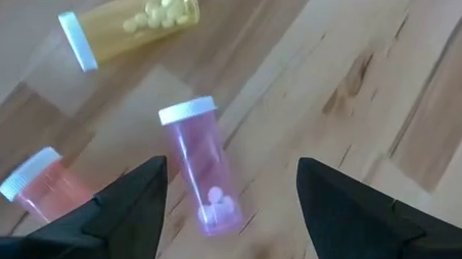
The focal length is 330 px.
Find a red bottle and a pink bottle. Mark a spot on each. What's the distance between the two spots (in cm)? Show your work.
Red bottle: at (43, 188), depth ≈ 15.4 cm
Pink bottle: at (205, 166), depth ≈ 16.5 cm
Offset across the image ≈ 7.6 cm
Depth offset = 16.5 − 15.4 = 1.1 cm
Total distance = √(offset across the image² + depth offset²) = √(7.6² + 1.1²) = 7.7 cm
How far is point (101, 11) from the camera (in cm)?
15.6
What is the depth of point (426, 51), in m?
0.206
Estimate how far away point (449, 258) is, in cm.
4.9
